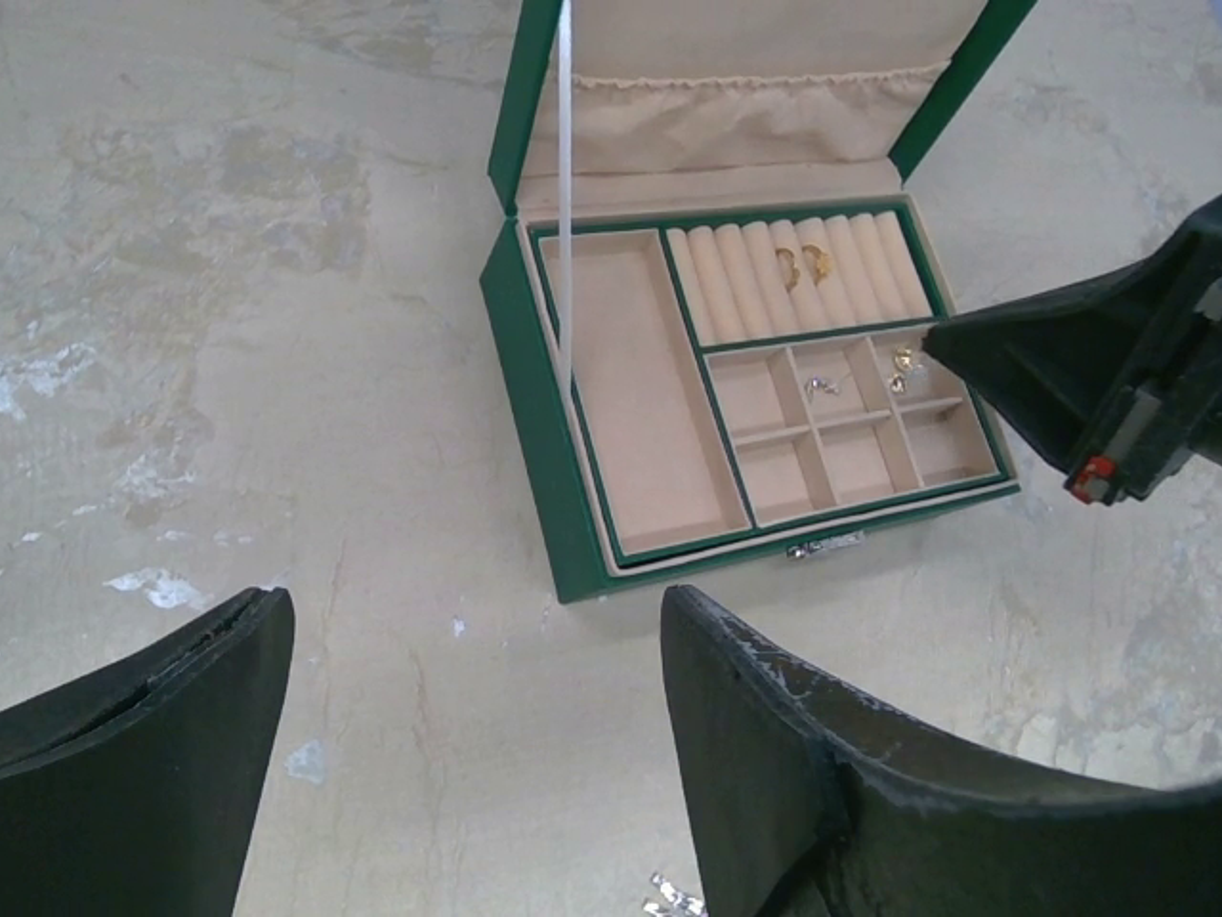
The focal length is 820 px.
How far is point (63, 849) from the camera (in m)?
0.072
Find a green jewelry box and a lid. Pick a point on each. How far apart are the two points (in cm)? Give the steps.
Green jewelry box: pixel (764, 430), depth: about 39.3 cm
Lid: pixel (726, 86), depth: about 36.0 cm
Offset across the image: about 15.3 cm
Depth offset = 39.3 - 36.0 = 3.3 cm
Distance = sqrt(offset across the image^2 + depth offset^2) = sqrt(15.3^2 + 3.3^2) = 15.7 cm
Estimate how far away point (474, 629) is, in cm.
37.2
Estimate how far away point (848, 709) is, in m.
0.088
